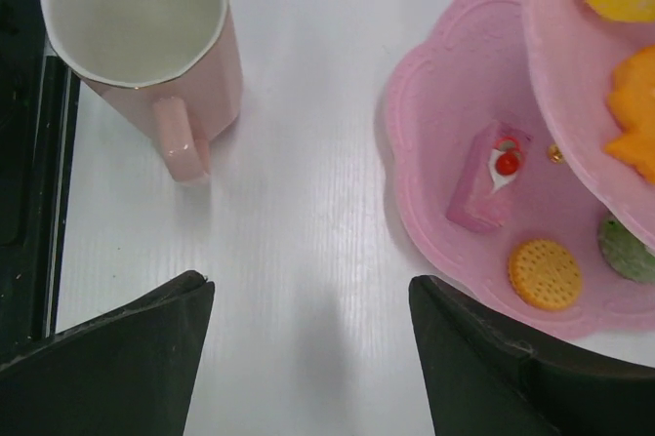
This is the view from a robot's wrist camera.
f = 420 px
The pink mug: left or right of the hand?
left
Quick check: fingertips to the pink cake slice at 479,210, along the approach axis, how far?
approx. 9.5 cm
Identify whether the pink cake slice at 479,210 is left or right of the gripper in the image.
right
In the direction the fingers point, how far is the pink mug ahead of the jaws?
approx. 16.2 cm
